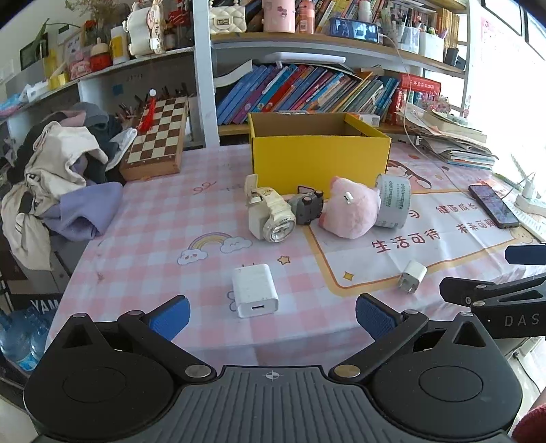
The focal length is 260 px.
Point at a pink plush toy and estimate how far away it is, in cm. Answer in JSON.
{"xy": [349, 214], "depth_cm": 31.7}
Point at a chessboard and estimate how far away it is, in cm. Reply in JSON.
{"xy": [154, 154], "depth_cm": 51.6}
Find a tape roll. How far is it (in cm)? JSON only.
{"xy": [395, 189], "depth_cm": 32.5}
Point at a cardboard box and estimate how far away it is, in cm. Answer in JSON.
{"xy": [296, 150], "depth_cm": 37.9}
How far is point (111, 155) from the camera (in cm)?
49.4
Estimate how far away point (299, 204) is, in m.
0.363
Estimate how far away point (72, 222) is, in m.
0.346
